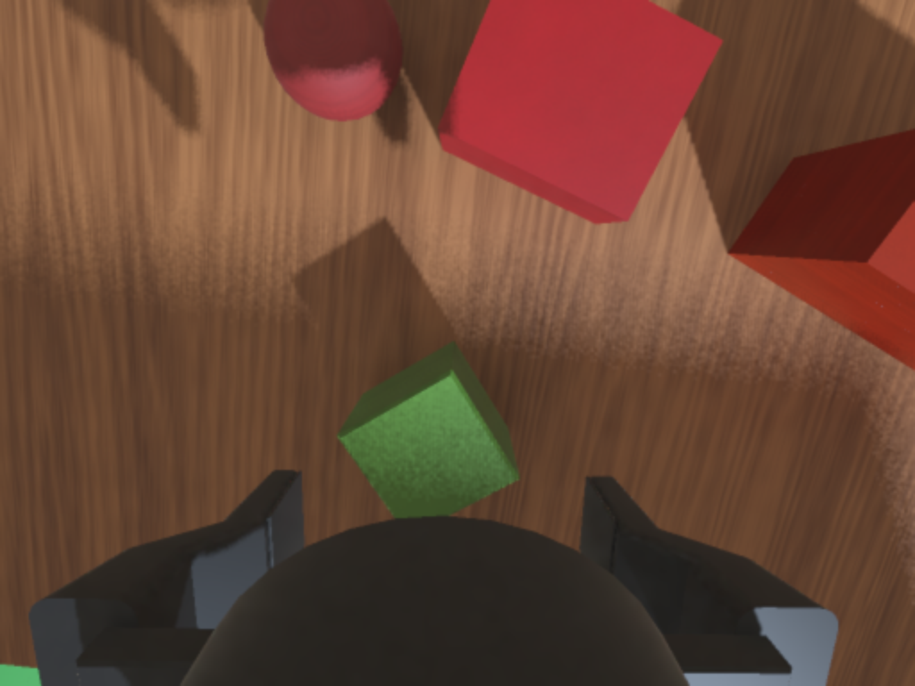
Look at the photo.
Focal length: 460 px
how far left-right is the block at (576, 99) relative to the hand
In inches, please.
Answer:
right by 1.5 in
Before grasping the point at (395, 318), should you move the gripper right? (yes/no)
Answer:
no
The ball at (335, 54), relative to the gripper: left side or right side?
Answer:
left
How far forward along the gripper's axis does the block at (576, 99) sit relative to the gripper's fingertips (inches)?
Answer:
2.0 in
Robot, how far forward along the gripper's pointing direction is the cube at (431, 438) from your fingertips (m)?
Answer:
0.047 m
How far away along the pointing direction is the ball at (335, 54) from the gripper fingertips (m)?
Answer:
0.050 m
